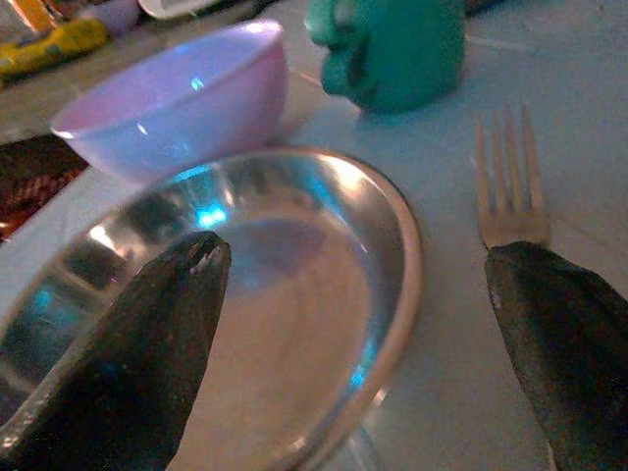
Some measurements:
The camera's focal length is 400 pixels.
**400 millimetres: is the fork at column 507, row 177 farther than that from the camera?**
no

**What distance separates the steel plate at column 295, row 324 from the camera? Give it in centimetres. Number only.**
15.0

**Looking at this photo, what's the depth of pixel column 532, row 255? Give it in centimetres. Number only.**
8.4

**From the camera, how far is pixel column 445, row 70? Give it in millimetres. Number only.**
224

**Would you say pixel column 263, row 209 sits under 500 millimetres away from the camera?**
yes

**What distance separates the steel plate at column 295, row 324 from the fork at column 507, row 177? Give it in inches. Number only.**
4.0

